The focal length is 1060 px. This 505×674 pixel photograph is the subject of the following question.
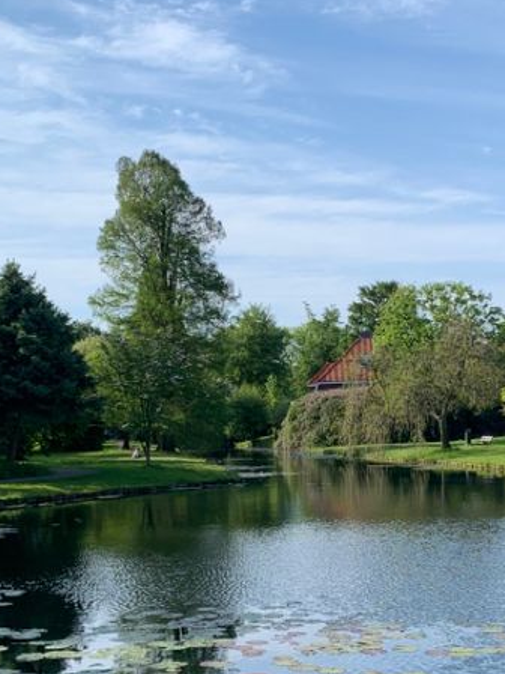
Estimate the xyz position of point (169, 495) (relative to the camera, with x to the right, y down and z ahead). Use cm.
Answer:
(-320, 609, 4016)

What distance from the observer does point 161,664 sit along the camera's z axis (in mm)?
12232

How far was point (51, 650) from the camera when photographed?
1310 cm

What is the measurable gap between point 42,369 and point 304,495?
12.3m

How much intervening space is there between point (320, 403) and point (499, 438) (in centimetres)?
1224

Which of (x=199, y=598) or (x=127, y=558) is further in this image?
(x=127, y=558)

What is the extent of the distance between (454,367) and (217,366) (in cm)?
1300

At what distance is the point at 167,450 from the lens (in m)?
63.0

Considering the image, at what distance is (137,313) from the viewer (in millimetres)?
54148

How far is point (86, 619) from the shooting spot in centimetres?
1531

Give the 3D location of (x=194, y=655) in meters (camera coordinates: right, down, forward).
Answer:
(-0.72, 3.94, 12.79)

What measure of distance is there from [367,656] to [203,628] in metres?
2.99

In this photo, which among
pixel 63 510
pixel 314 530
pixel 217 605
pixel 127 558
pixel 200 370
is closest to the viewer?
pixel 217 605

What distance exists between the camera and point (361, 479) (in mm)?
46124

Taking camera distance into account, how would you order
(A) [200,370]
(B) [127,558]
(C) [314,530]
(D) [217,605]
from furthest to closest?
(A) [200,370] > (C) [314,530] > (B) [127,558] > (D) [217,605]

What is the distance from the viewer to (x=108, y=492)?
130 feet

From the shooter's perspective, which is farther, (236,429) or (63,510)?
(236,429)

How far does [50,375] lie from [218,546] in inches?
836

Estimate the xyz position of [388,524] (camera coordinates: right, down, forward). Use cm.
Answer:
(358, 492, 2741)

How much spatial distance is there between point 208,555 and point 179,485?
72.2 feet

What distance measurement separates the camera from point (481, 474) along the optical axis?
46.9 m

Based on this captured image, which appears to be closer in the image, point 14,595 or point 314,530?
point 14,595

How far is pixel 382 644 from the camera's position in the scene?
13057mm
